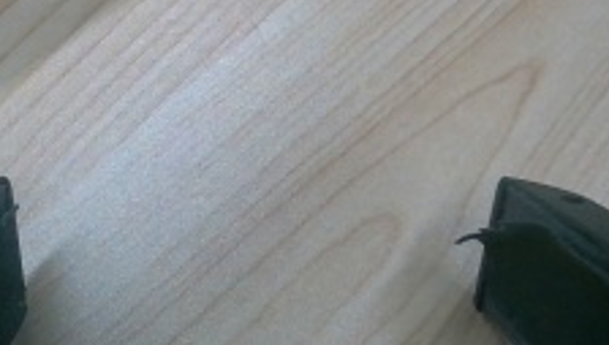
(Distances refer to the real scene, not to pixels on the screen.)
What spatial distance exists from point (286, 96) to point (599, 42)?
0.229ft

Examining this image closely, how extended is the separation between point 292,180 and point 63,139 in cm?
4.5

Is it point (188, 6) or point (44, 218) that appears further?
point (188, 6)

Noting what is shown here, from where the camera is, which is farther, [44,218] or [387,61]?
[387,61]

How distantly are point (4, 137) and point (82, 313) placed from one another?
40mm

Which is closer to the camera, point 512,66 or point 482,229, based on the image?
point 482,229

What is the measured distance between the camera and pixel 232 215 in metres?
0.11

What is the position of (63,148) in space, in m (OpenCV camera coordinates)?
(-0.046, -0.005, 0.109)

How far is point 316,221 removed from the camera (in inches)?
4.30

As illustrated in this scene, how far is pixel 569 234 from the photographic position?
3.23 inches

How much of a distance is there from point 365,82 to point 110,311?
0.07m

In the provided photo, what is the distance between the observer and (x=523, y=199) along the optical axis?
0.09 m

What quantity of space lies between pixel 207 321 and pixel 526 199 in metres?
0.05

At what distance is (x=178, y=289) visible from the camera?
0.10 meters

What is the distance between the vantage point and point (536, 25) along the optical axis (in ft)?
0.46

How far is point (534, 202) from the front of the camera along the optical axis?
0.09 metres

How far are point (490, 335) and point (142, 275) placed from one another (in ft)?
0.20

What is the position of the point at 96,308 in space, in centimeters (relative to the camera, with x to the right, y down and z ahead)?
(-3.5, 2.3, 9.5)

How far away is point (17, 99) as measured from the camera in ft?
0.37

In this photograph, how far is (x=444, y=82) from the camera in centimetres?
13.0

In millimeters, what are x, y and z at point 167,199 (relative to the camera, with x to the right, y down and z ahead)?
(-26, 5, 107)
